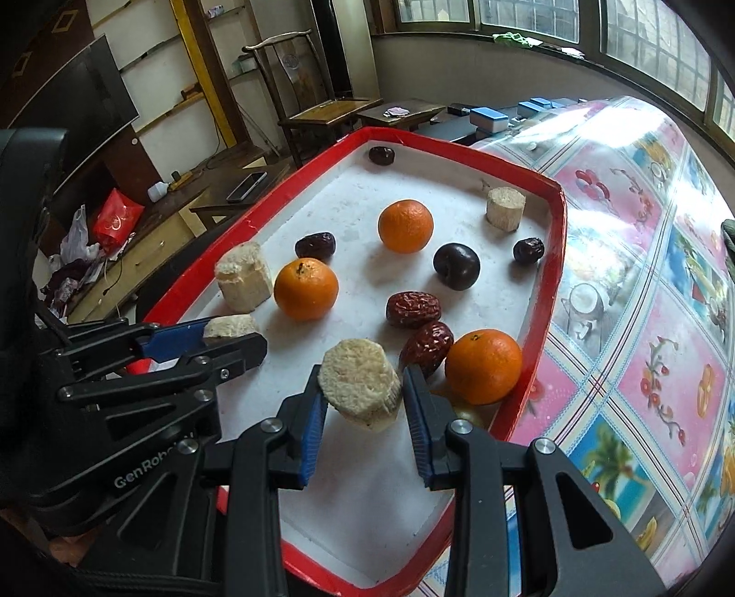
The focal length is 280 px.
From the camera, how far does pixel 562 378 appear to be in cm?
12.9

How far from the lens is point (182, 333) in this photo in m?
0.131

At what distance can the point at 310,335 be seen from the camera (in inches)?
6.26

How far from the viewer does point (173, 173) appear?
1.354m

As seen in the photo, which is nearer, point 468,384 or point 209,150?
point 468,384

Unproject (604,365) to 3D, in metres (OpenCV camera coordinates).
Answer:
(0.149, 0.039, 0.125)

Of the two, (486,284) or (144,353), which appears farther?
(486,284)

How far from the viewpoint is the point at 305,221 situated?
21.7 cm

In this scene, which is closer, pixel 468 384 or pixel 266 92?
pixel 468 384

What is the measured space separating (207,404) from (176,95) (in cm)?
195.8

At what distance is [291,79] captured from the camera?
3.690 feet

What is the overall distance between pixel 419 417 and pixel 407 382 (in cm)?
2.0

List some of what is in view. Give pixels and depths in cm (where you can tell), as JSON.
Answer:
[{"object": "date", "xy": [427, 346], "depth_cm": 12.9}, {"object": "glossy pink cartoon tablecloth", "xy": [643, 321]}, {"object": "red-rimmed white tray", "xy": [546, 294], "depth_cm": 13.4}, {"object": "dark plum", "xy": [456, 266], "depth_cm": 15.3}]

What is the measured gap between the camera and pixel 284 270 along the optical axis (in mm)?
150

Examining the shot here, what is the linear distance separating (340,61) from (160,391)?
1.819m

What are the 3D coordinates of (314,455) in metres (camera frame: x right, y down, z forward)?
(-0.015, 0.047, 0.078)

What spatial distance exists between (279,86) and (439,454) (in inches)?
68.27

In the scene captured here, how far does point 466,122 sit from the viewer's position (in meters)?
0.313
